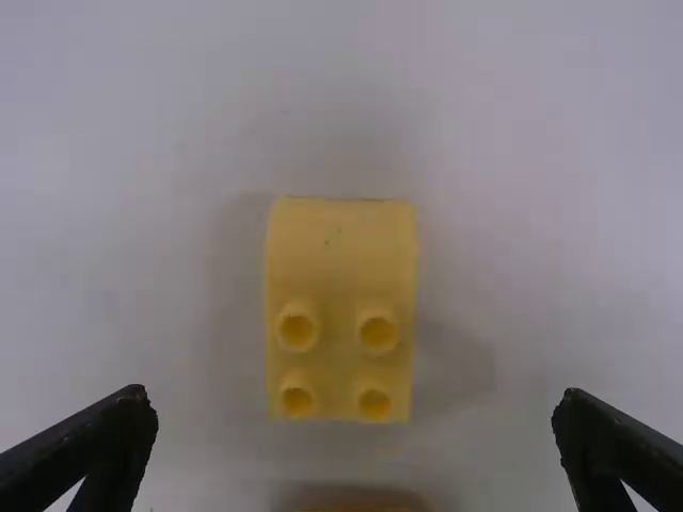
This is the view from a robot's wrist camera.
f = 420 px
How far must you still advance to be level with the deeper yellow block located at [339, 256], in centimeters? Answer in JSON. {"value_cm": 0.5}
